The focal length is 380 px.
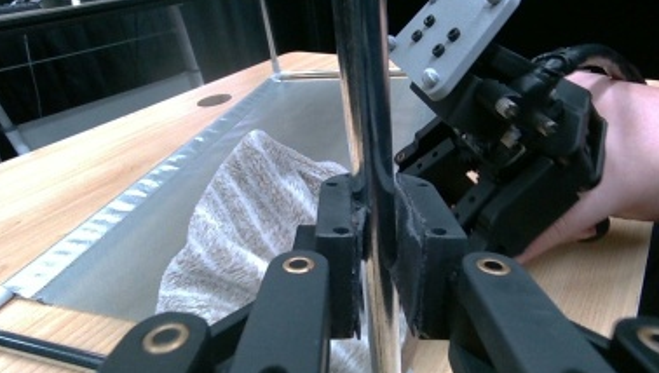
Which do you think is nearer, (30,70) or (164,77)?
(30,70)

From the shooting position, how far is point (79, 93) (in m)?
1.646

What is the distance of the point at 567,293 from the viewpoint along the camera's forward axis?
20.0cm

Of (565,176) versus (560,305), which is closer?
(565,176)

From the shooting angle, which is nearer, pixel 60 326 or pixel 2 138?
pixel 60 326

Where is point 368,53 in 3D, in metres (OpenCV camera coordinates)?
(0.008, -0.028, 0.080)

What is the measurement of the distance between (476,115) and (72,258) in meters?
0.294

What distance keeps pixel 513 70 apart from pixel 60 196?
404 mm

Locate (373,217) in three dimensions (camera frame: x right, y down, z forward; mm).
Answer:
(11, 8, 94)

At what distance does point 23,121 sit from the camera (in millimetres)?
1490

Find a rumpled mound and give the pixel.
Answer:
(246, 211)

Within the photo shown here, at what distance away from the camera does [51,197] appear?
36.5 centimetres

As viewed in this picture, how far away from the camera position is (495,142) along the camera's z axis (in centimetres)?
15.0

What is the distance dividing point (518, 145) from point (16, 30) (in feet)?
4.581

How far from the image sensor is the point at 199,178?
1.180 ft

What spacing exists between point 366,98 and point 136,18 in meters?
1.963

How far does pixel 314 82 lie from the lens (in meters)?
0.568

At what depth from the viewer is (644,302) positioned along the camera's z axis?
19.4cm
